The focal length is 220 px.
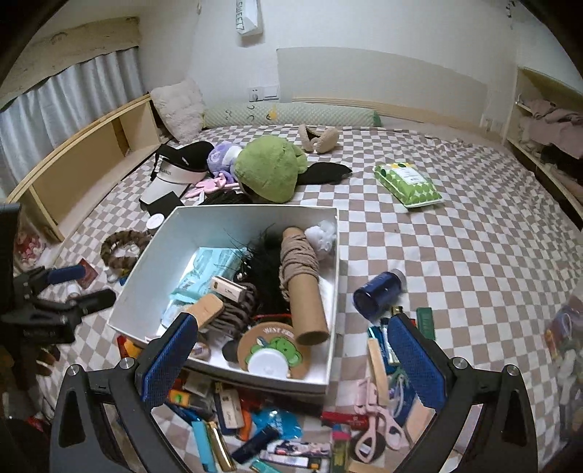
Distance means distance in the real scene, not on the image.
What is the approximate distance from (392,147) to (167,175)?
829mm

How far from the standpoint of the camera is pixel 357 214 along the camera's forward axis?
0.52 m

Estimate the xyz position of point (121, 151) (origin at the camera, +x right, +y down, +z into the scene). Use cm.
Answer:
(-97.0, -55.3, 89.6)

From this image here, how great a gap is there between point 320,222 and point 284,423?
316 mm

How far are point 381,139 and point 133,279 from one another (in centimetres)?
98.5

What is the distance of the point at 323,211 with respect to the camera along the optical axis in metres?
0.36

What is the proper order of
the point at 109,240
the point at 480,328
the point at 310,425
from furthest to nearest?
the point at 109,240 → the point at 480,328 → the point at 310,425

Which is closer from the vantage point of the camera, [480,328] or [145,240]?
[480,328]

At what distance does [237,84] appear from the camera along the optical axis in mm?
978

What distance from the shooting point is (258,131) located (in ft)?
3.10

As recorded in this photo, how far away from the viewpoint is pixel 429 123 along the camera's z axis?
3.085ft

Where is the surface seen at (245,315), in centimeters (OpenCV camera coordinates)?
(-7.1, 9.6, 31.6)

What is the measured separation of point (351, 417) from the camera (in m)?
0.24

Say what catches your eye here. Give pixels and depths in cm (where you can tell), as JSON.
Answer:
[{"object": "round cork coaster", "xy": [266, 334], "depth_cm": 28.1}, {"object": "white box", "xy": [333, 269]}, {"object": "blue jar", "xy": [377, 293], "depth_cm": 32.7}]

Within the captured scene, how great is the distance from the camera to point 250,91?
3.289 ft

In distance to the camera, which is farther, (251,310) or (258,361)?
(251,310)

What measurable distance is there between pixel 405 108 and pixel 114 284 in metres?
1.44

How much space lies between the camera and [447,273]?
15.20 inches
